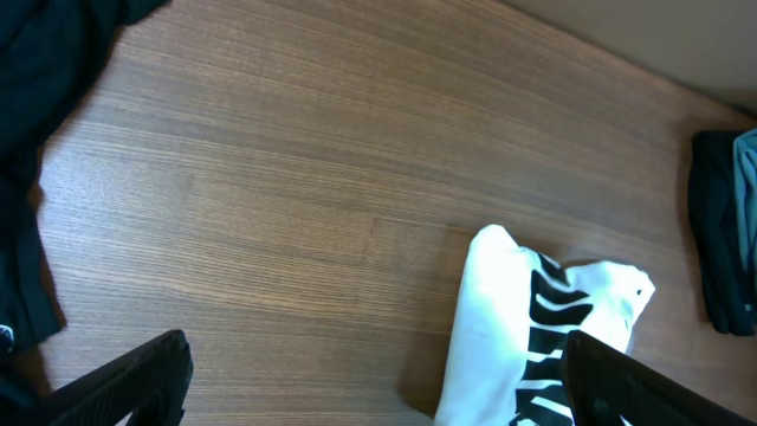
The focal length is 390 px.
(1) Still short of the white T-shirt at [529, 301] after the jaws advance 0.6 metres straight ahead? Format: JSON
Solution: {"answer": false}
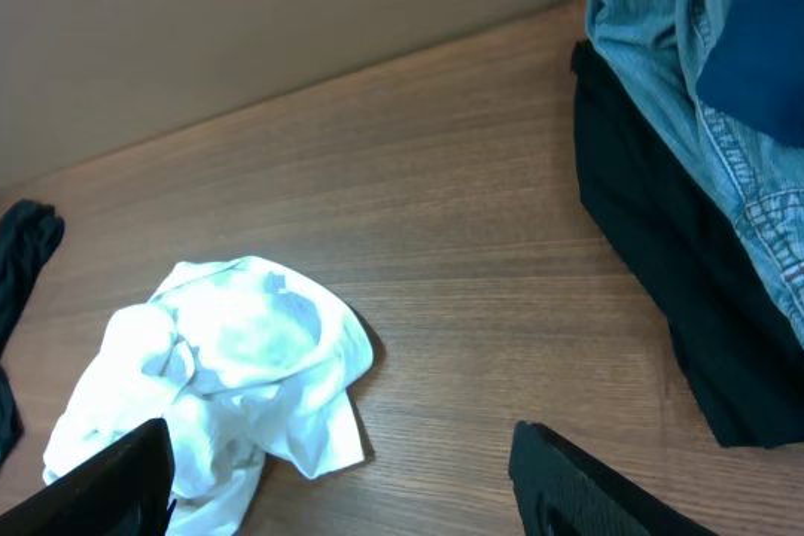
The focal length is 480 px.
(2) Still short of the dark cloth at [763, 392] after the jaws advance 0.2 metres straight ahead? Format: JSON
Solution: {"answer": false}
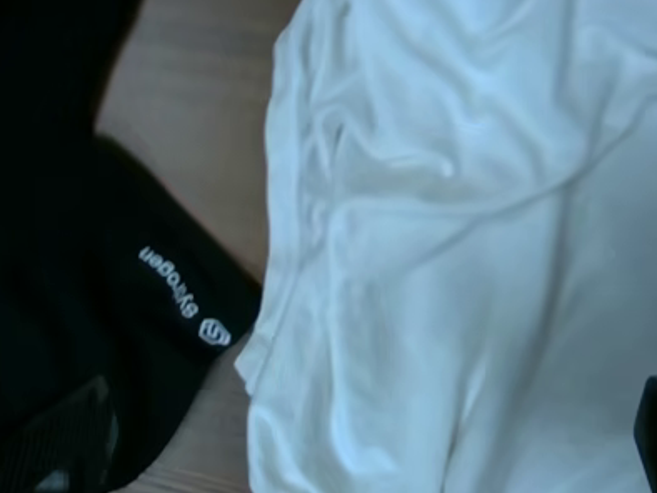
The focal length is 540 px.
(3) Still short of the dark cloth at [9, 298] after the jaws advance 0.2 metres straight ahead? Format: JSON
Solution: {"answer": false}
